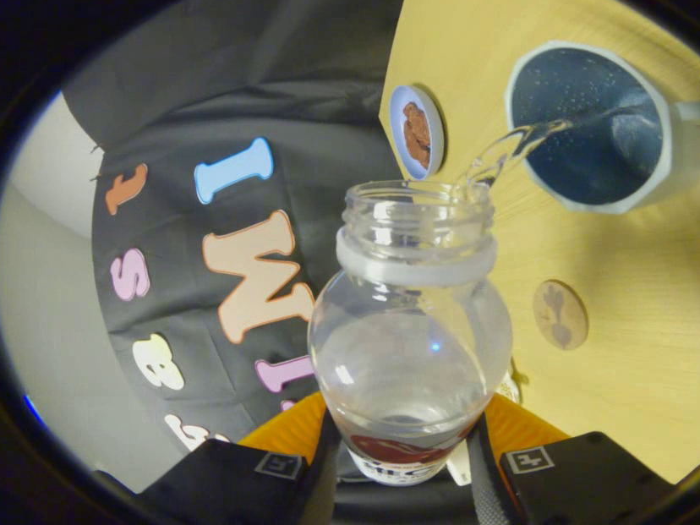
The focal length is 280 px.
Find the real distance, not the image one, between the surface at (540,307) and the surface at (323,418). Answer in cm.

30.3 cm

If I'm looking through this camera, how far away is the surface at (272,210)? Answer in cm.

77.7 cm

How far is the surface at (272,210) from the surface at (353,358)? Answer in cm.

76.7 cm

